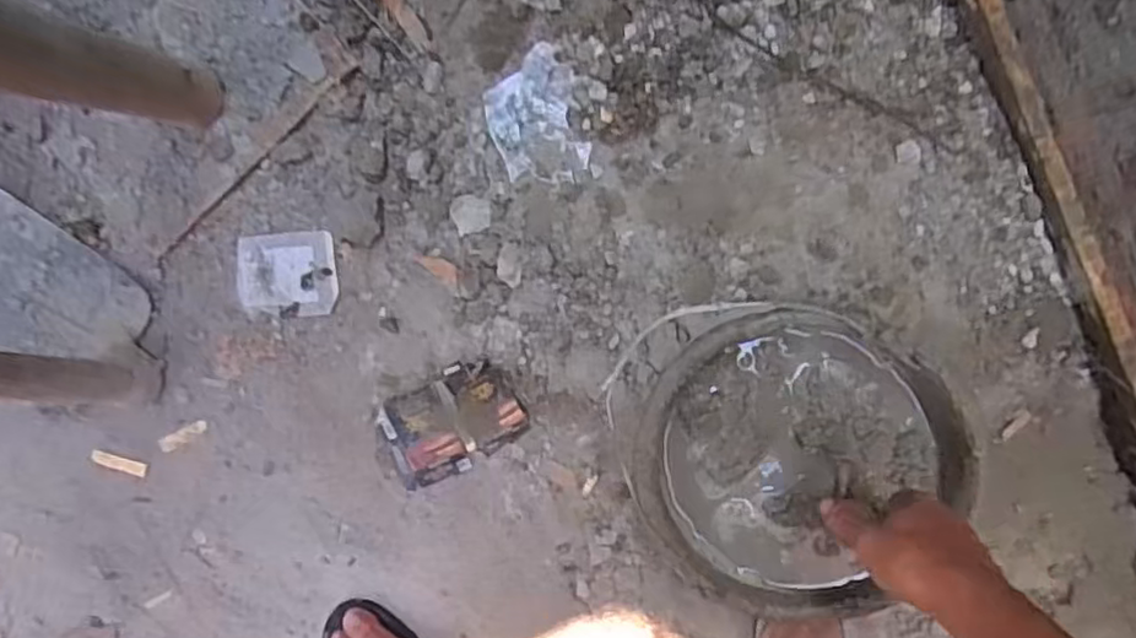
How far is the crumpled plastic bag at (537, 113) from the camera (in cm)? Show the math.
Edge pixels: (539, 42), (539, 180)
True size ≈ 14.4 cm
Size in the image = 180 − 42 = 138 px
Focal length ≈ 780 px
Depth = focal length × true size / size in the image = 780 × 14.4 / 138 = 81.4 cm
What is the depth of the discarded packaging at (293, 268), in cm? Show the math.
Edge pixels: (236, 280), (338, 280)
True size ≈ 11.2 cm
Size in the image = 338 − 236 = 102 px
Depth = focal length × true size / size in the image = 780 × 11.2 / 102 = 85.6 cm
